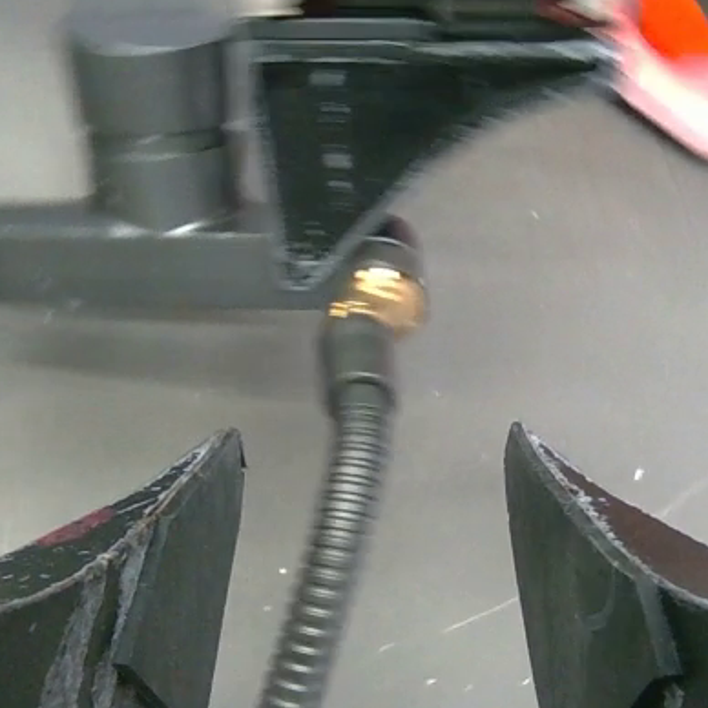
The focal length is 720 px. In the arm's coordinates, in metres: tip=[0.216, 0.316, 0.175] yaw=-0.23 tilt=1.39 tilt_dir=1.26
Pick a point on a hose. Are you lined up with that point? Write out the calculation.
Hose: at (342, 515)
Where the gripper would land, going straight down: (331, 488)
Gap right in the picture: about 0.003 m
Gap up in the picture: about -0.007 m
Picture right, in the arm's axes = (cos(yaw), sin(yaw)) = (cos(-0.23), sin(-0.23)) = (0.974, -0.228)
Picture up, in the arm's axes = (-sin(yaw), cos(yaw)) = (0.228, 0.974)
Move = gap right * picture right + gap up * picture up = 0.003 * (0.974, -0.228) + (-0.007) * (0.228, 0.974) = (0.001, -0.008) m
Goal = tip + move = (0.216, 0.316) + (0.001, -0.008) = (0.217, 0.308) m
Distance to move = sqrt(0.001^2 + (-0.008)^2) = 0.008 m
Lined up (within 0.02 m)? 0.008 < 0.02, so yes
